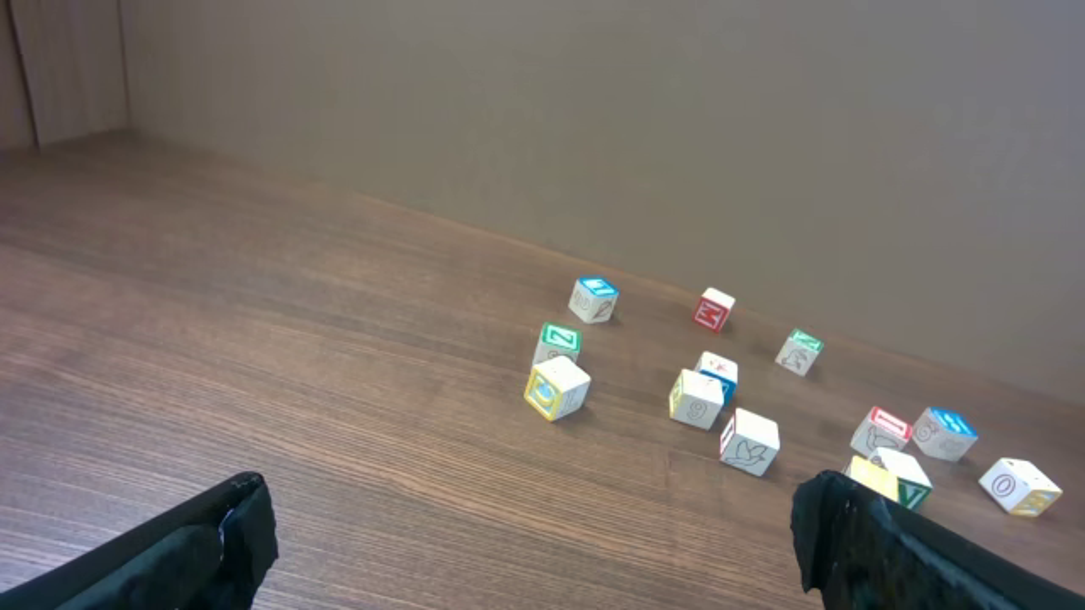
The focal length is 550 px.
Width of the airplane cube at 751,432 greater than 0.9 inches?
Yep.
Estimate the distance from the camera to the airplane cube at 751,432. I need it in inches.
From the viewpoint of this photo, the airplane cube at 751,432 is 14.8 inches away.
